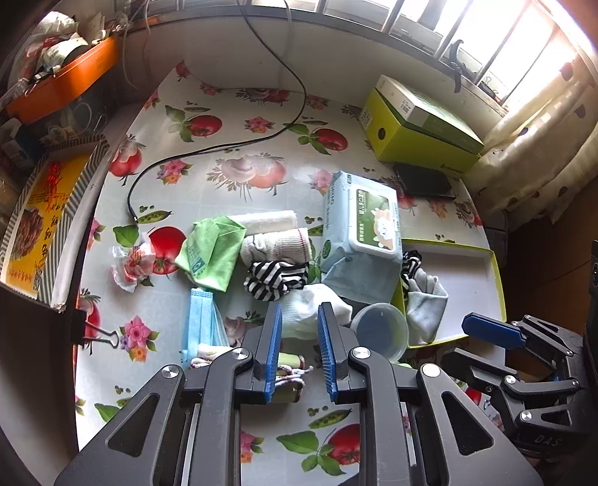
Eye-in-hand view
Query: Any idea how wide the light blue tissue pack located at <362, 250> is?
Result: About 10.0 centimetres, judging by the image.
Query: Tell me which of the lime green box located at <395, 142> and the light blue tissue pack located at <362, 250> sits nearer to the lens.
Result: The light blue tissue pack sits closer.
Query: Distance of the green cloth located at <208, 254> from the lens?
Result: Approximately 25.3 centimetres.
